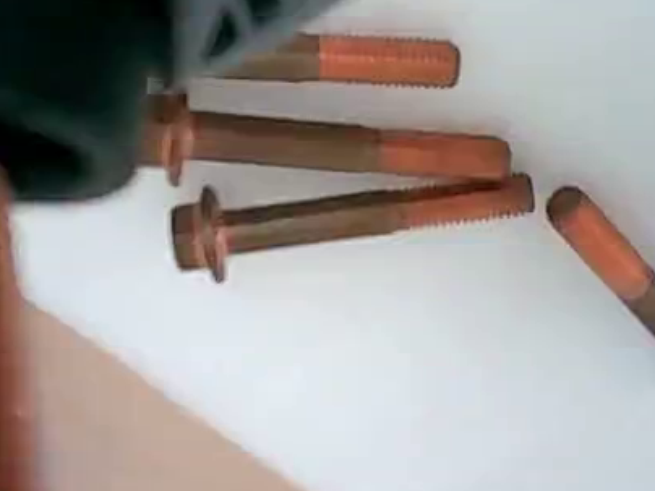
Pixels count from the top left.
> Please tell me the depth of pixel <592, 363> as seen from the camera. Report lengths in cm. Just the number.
16
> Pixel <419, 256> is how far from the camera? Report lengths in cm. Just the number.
15
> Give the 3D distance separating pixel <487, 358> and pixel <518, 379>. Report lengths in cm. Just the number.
1
